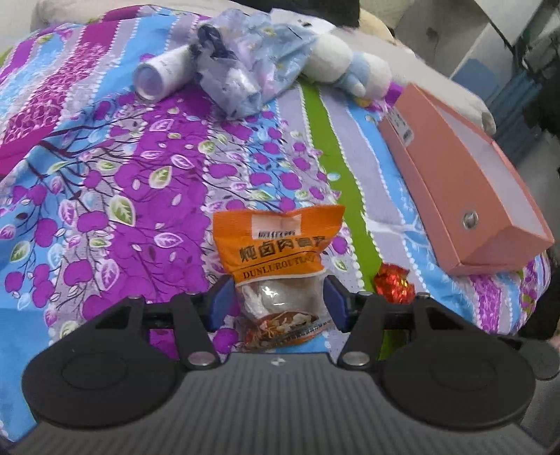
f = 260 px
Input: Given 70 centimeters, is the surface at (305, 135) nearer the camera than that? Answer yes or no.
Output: yes
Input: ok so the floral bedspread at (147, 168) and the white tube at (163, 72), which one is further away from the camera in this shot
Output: the white tube
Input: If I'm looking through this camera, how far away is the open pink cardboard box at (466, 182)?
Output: 26.6 centimeters
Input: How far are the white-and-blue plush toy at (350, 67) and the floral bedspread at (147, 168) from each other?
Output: 40.1 centimeters
